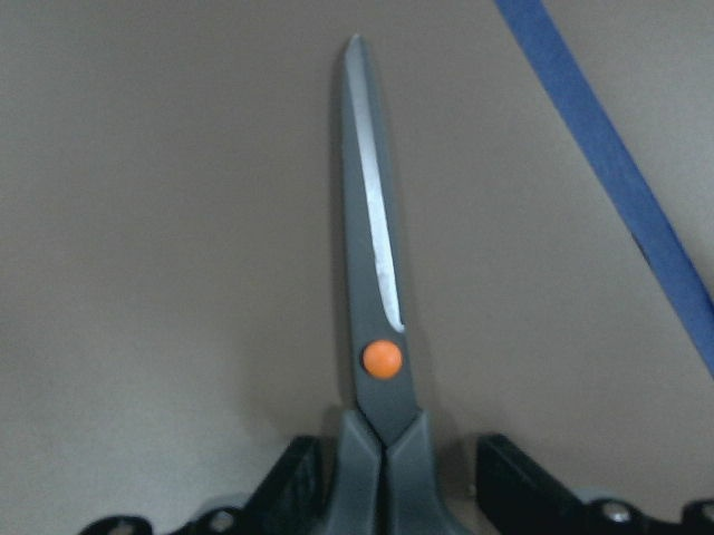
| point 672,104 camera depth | 13 cm. |
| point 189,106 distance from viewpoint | 13 cm. |
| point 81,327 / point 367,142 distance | 9 cm. |
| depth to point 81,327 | 14 cm. |
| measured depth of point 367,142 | 13 cm. |
